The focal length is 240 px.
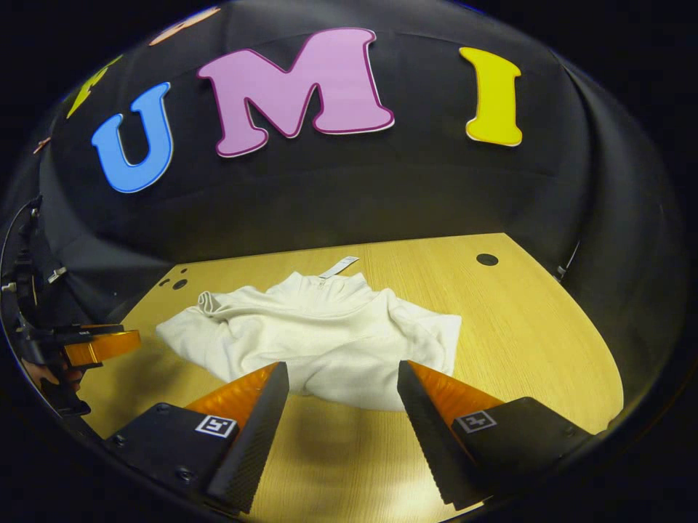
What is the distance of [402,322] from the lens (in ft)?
1.13

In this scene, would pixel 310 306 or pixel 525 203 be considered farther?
pixel 525 203

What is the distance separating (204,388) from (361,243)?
53.8 cm

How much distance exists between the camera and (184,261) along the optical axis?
640mm

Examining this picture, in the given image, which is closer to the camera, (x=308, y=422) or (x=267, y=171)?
(x=308, y=422)

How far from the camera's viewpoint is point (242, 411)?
7.8cm

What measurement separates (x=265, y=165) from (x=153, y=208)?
36.7cm

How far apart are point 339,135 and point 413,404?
485mm

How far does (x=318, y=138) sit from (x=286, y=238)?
0.31 meters

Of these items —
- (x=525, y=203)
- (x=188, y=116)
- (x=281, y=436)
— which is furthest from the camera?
(x=525, y=203)

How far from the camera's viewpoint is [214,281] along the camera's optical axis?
1.877 ft

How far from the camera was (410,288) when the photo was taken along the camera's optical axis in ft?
1.49

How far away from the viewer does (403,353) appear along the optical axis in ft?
0.95

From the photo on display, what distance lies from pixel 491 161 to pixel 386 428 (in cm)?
62.7

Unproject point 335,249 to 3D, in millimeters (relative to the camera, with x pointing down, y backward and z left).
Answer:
(-37, -639, 37)

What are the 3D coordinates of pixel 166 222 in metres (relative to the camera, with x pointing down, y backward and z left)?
(-0.131, -0.507, 0.517)

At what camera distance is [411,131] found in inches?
15.61

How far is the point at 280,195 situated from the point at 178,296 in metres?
0.43

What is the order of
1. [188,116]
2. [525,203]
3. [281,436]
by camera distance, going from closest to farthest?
[281,436] < [188,116] < [525,203]

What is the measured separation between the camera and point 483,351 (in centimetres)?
28.7

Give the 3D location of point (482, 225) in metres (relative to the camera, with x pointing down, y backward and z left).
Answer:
(-0.120, -0.589, -0.387)

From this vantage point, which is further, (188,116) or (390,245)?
(390,245)

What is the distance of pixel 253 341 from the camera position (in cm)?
34.9
